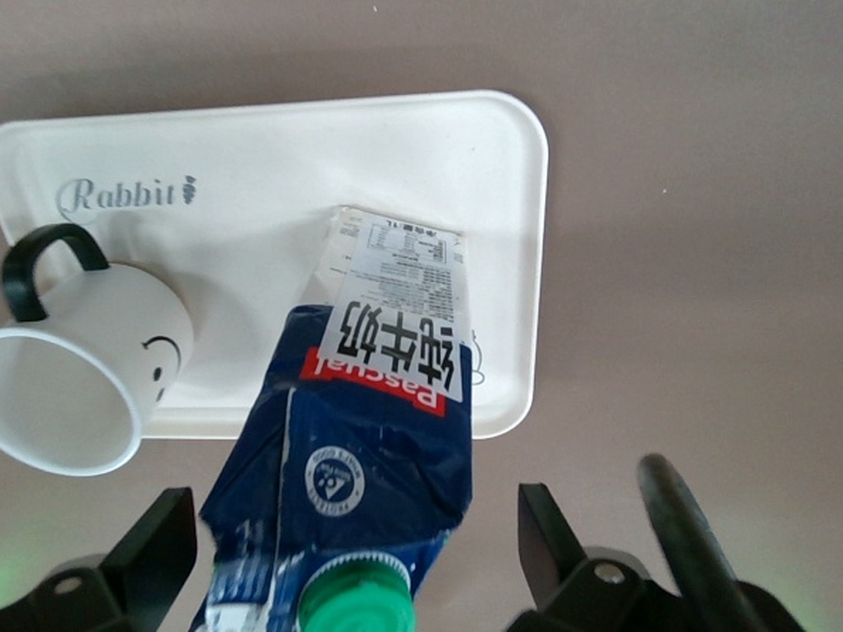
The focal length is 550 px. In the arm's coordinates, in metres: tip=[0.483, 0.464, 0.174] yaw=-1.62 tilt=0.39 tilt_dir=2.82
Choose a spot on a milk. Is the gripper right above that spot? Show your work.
Milk: pixel (363, 420)
Where the gripper would land: (356, 493)
Error right in the image ≈ 0.001 m
Error up in the image ≈ 0.022 m
Image right, in the arm's axes = (cos(yaw), sin(yaw)) = (cos(-1.62), sin(-1.62)) = (-0.049, -0.999)
Image up, in the arm's axes = (-sin(yaw), cos(yaw)) = (0.999, -0.049)
Move = error right × image right + error up × image up = 0.001 × (-0.049, -0.999) + 0.022 × (0.999, -0.049) = (0.022, -0.002) m
Target = tip + move = (0.483, 0.464) + (0.022, -0.002) = (0.505, 0.462) m
Length of the move = √(0.022² + (-0.002)²) = 0.022 m
Lined up (within 0.02 m)? 0.022 ≥ 0.02, so no
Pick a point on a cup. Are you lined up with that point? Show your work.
Cup: pixel (72, 379)
Where the gripper would land: (356, 493)
Error right in the image ≈ -0.186 m
Error up in the image ≈ -0.060 m (measured in the arm's xy plane; from this camera angle, the point appears above the landing spot)
Image right, in the arm's axes = (cos(yaw), sin(yaw)) = (cos(-1.62), sin(-1.62)) = (-0.049, -0.999)
Image up, in the arm's axes = (-sin(yaw), cos(yaw)) = (0.999, -0.049)
Move = error right × image right + error up × image up = -0.186 × (-0.049, -0.999) + (-0.060) × (0.999, -0.049) = (-0.051, 0.189) m
Target = tip + move = (0.483, 0.464) + (-0.051, 0.189) = (0.432, 0.653) m
Length of the move = √((-0.051)² + 0.189²) = 0.196 m
Lined up (within 0.02 m)? 0.196 ≥ 0.02, so no
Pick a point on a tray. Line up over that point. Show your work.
Tray: pixel (503, 149)
Where the gripper would land: (356, 493)
Error right in the image ≈ 0.051 m
Error up in the image ≈ 0.062 m
Image right, in the arm's axes = (cos(yaw), sin(yaw)) = (cos(-1.62), sin(-1.62)) = (-0.049, -0.999)
Image up, in the arm's axes = (-sin(yaw), cos(yaw)) = (0.999, -0.049)
Move = error right × image right + error up × image up = 0.051 × (-0.049, -0.999) + 0.062 × (0.999, -0.049) = (0.059, -0.054) m
Target = tip + move = (0.483, 0.464) + (0.059, -0.054) = (0.542, 0.410) m
Length of the move = √(0.059² + (-0.054)²) = 0.080 m
Already lined up (within 0.02 m)? 0.080 ≥ 0.02, so no
